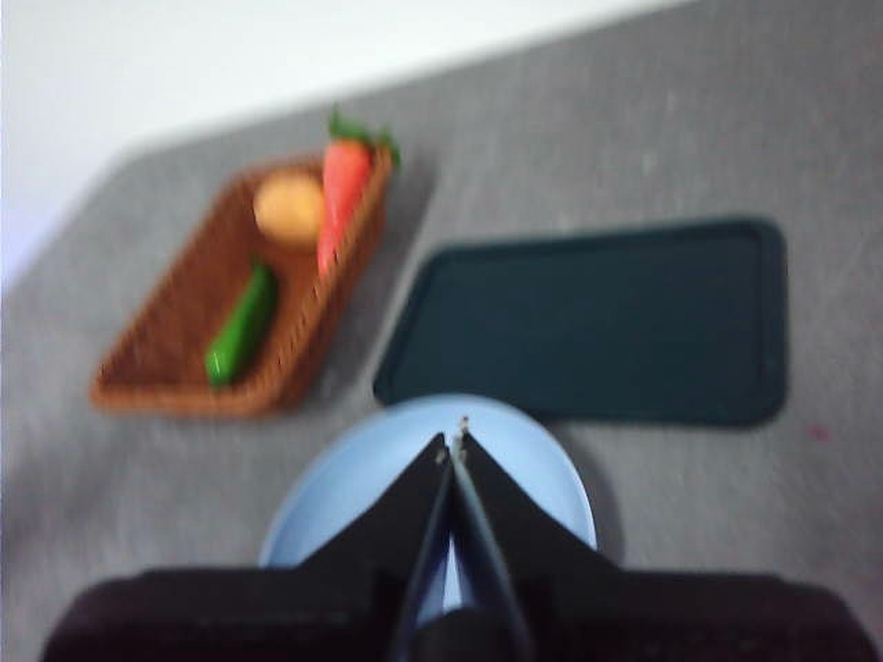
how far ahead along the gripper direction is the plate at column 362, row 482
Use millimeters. 246 mm
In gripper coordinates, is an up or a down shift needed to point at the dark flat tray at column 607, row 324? down
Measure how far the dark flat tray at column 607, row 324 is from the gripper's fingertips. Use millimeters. 315 mm
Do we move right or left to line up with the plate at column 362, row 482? left
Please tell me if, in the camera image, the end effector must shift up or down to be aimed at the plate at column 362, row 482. down
